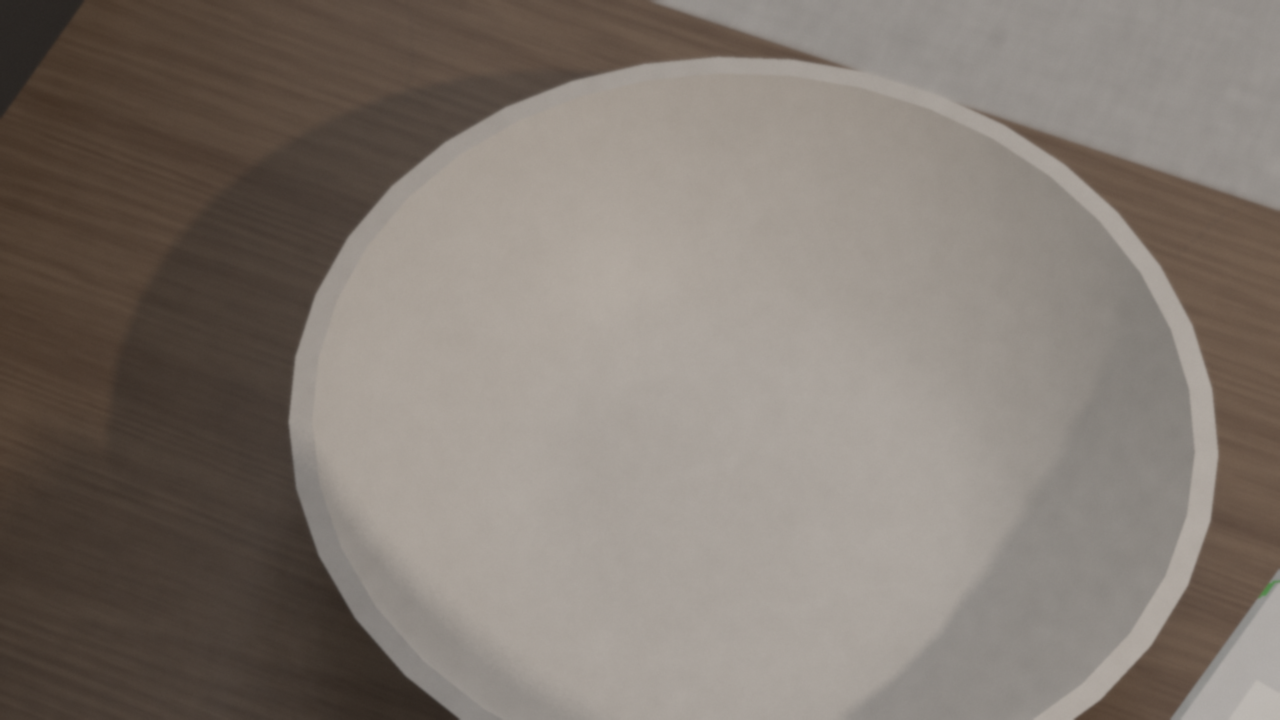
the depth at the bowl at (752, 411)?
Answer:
0.481 m.
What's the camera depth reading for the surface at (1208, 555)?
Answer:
0.474 m.
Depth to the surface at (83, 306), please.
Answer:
0.494 m.
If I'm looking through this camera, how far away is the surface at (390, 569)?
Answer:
0.446 m.
